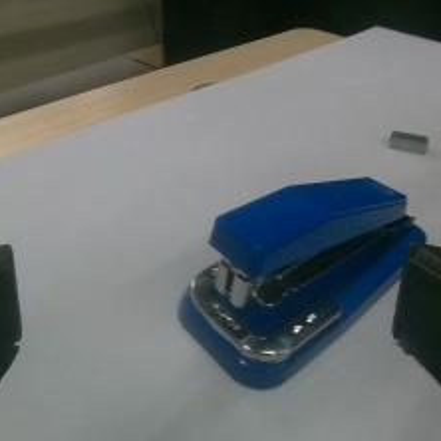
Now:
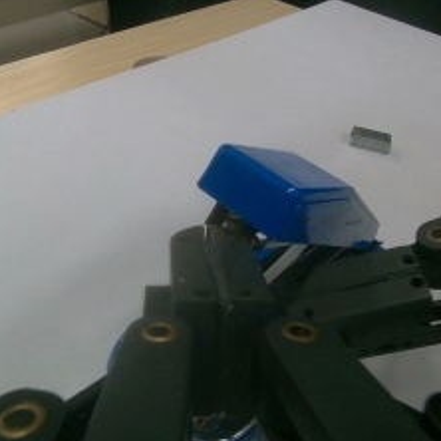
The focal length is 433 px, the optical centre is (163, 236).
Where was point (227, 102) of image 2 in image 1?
[274, 115]
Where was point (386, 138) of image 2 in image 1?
[423, 140]
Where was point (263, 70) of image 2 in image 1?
[307, 89]
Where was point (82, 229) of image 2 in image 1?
[150, 213]
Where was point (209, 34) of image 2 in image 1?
[258, 63]
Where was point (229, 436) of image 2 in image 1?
[274, 355]
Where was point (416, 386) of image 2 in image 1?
out of view
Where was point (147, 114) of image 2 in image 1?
[204, 126]
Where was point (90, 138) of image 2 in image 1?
[155, 145]
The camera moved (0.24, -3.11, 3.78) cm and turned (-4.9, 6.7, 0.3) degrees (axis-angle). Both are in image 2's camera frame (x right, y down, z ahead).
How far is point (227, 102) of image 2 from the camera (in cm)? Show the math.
Same point in image 1: (274, 115)
Lens distortion: small
With the camera's turn undone = (274, 115) rotated by (4.9, -6.7, -0.3) degrees = (223, 77)
Parallax in y = 77 - 102 = -25 px
Pixels from centre = 77 - 236 = -159 px
Depth = (focal length * move down - pixels from centre * move ahead) / parallax = (433 * (-3.11) - (-159) * 3.78) / (-25) = (-1346.63 - (-601.02)) / (-25) = -745.61 / (-25) = 29.8 cm
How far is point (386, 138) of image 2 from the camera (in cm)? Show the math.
Same point in image 1: (423, 140)
Lens distortion: small
With the camera's turn undone = (423, 140) rotated by (4.9, -6.7, -0.3) degrees = (363, 106)
Parallax in y = 106 - 138 = -32 px
Pixels from centre = 106 - 236 = -130 px
Depth = (focal length * move down - pixels from centre * move ahead) / parallax = (433 * (-3.11) - (-130) * 3.78) / (-32) = (-1346.63 - (-491.4)) / (-32) = -855.23 / (-32) = 26.7 cm
